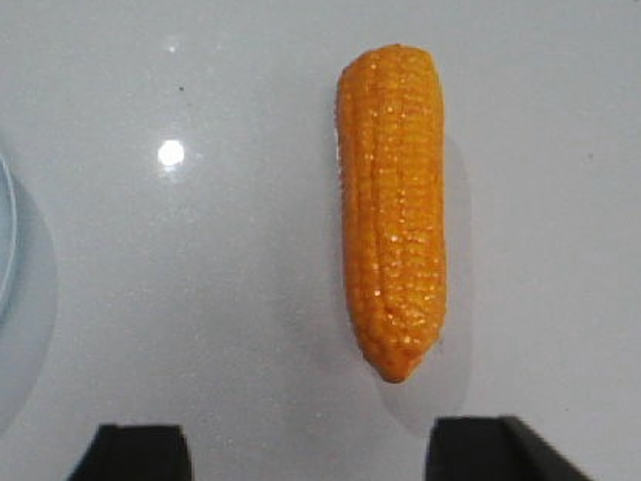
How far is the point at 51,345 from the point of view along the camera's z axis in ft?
1.024

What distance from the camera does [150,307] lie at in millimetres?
316

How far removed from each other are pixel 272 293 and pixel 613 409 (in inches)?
5.48

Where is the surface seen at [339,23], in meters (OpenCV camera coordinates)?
(0.009, -0.102, 0.366)

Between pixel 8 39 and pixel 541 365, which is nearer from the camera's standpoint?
pixel 541 365

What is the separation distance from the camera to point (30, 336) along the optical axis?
12.36 inches

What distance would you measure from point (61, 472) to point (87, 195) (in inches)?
4.72

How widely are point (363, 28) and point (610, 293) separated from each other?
0.535 ft

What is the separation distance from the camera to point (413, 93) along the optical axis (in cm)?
29.8

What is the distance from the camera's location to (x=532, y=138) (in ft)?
1.102

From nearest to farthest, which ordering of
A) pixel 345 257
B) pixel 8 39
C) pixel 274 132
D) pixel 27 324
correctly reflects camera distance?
1. pixel 345 257
2. pixel 27 324
3. pixel 274 132
4. pixel 8 39

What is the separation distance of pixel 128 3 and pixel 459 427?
0.325m

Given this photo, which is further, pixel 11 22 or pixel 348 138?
pixel 11 22

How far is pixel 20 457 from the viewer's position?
295mm

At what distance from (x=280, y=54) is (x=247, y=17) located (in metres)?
0.027

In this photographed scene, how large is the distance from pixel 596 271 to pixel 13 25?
0.296 m

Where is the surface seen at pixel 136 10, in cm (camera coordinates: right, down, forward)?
(-9.0, -11.3, 37.6)

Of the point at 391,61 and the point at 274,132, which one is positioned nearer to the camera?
the point at 391,61

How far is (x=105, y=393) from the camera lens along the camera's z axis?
303mm

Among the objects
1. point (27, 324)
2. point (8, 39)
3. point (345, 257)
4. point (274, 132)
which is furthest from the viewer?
point (8, 39)

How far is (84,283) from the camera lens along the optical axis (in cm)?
32.2

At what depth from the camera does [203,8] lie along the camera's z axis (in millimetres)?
374

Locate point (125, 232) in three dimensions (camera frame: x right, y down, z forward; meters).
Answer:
(-0.085, -0.003, 0.330)
